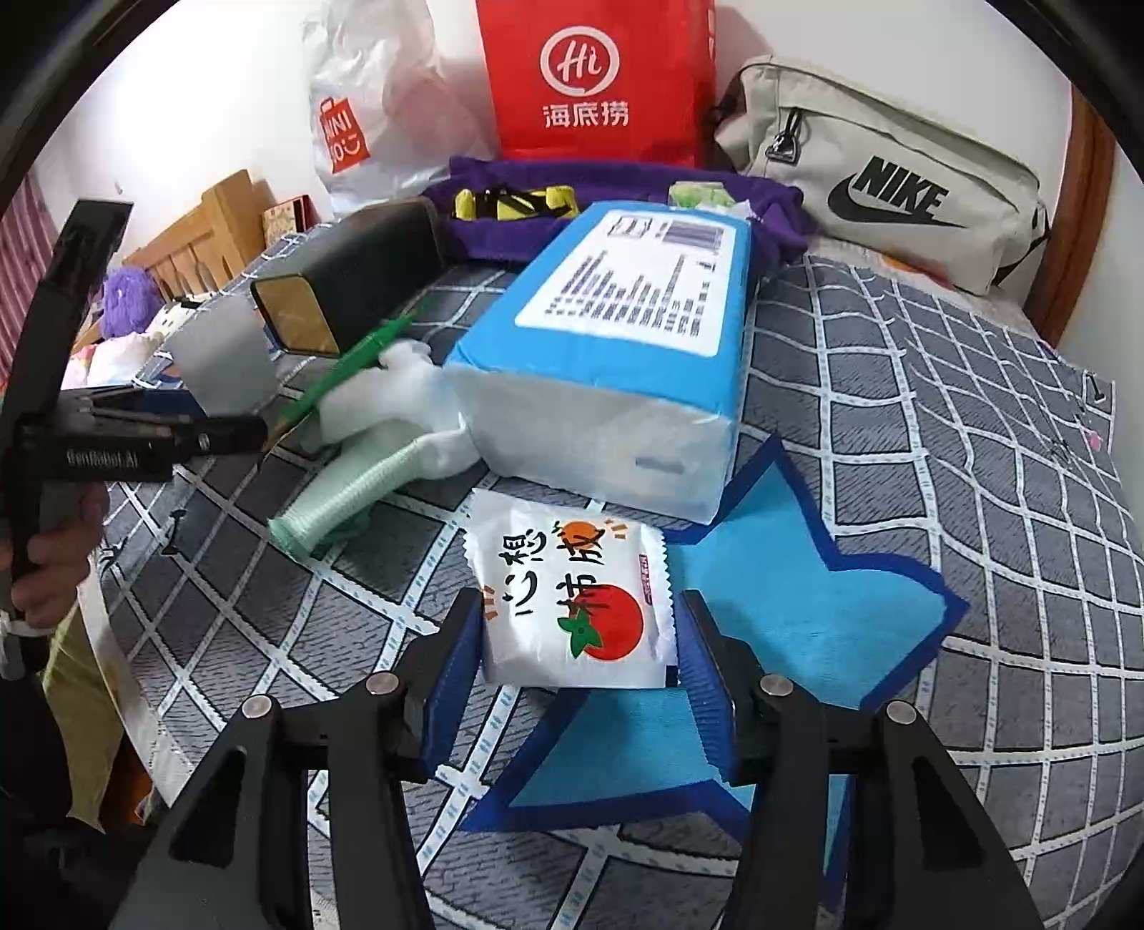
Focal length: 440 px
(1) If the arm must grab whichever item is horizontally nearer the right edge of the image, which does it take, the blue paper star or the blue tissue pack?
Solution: The blue paper star
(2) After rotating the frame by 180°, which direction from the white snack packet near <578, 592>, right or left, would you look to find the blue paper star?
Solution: Left
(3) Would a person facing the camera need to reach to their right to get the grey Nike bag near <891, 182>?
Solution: No
